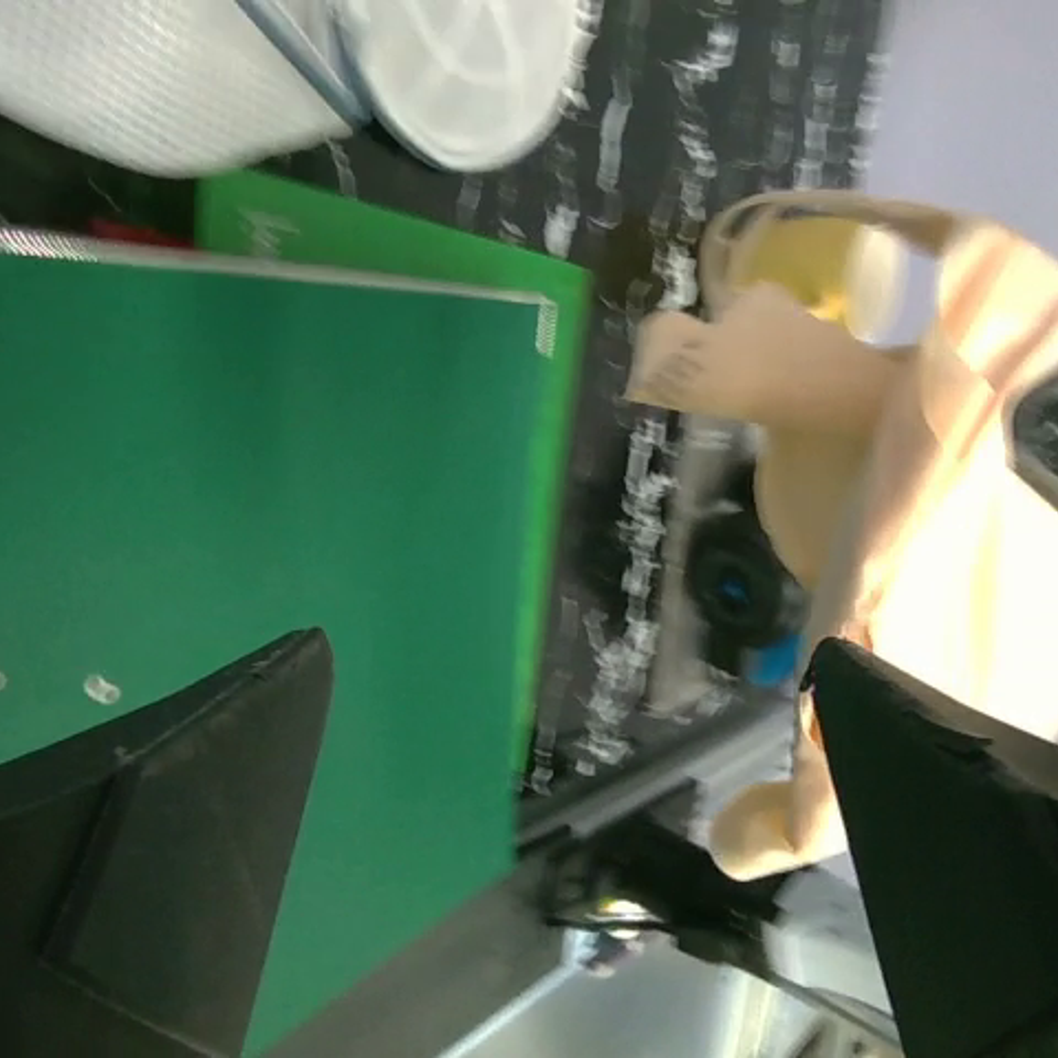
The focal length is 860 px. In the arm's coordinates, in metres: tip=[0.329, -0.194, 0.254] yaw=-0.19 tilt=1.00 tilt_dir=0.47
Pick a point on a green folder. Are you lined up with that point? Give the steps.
Green folder: at (256, 214)
Where the gripper would land if lowered vertically: (120, 480)
Gap right in the picture ≈ 0.071 m
Gap up in the picture ≈ 0.077 m
Picture right, in the arm's axes = (cos(yaw), sin(yaw)) = (cos(-0.19), sin(-0.19)) = (0.982, -0.189)
Picture up, in the arm's axes = (-sin(yaw), cos(yaw)) = (0.189, 0.982)
Move = gap right · picture right + gap up · picture up = 0.071 · (0.982, -0.189) + 0.077 · (0.189, 0.982) = (0.084, 0.062) m
New position = tip + move = (0.329, -0.194) + (0.084, 0.062) = (0.413, -0.132) m
Distance to move = √(0.084² + 0.062²) = 0.104 m
Lined up (within 0.02 m)? 0.104 ≥ 0.02, so no
